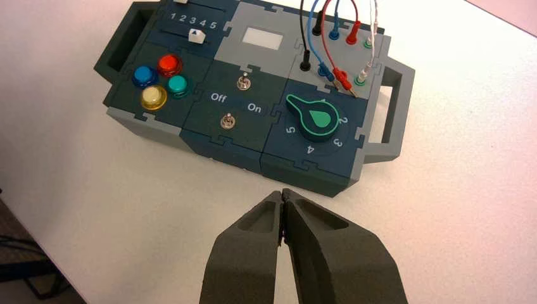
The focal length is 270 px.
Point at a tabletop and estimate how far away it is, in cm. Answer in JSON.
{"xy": [158, 209], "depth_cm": 37.2}
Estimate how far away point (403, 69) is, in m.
0.325
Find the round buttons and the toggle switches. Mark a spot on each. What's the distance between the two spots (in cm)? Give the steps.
Round buttons: at (168, 64), depth ≈ 32.8 cm
Toggle switches: at (244, 83), depth ≈ 32.8 cm
Difference in the image plane ≈ 9.6 cm
Depth difference = 32.8 − 32.8 = 0.0 cm
Total distance = √(difference in the image plane² + depth difference²) = √(9.6² + 0.0²) = 9.6 cm
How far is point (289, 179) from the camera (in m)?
0.339
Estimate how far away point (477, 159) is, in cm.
37.5
